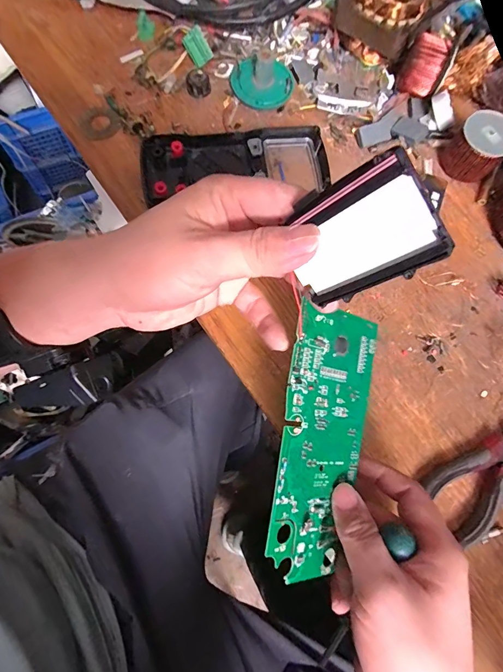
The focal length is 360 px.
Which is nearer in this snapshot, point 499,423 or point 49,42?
point 499,423

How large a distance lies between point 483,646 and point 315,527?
6.75 inches

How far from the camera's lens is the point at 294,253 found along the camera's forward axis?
0.536 feet

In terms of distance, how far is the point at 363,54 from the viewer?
0.40 m

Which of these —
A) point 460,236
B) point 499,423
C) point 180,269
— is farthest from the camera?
point 460,236

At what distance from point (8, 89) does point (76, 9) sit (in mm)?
580

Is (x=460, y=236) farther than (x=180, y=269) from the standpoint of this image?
Yes

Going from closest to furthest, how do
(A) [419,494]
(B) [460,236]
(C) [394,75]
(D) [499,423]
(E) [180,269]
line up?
(E) [180,269] → (A) [419,494] → (D) [499,423] → (B) [460,236] → (C) [394,75]

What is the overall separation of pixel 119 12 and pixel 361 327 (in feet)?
1.56

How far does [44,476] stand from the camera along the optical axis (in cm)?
40.1

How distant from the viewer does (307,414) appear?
21.6 cm

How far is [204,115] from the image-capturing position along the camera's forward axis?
0.39 meters

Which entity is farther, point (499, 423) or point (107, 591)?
point (107, 591)

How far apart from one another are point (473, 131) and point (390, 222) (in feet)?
0.94

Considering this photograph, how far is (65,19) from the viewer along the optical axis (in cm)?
43.2

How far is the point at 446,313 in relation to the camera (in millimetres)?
333

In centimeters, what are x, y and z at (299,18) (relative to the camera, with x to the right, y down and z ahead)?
(5.6, -36.8, 41.7)

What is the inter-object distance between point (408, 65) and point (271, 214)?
33.9 centimetres

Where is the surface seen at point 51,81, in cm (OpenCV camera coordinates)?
(-23.2, -29.4, 41.5)

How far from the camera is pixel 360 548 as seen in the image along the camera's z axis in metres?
0.20

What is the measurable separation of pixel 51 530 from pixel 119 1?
0.61 metres

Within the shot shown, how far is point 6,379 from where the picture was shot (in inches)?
22.07

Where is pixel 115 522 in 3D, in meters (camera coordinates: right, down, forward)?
(-0.148, 0.203, 0.393)
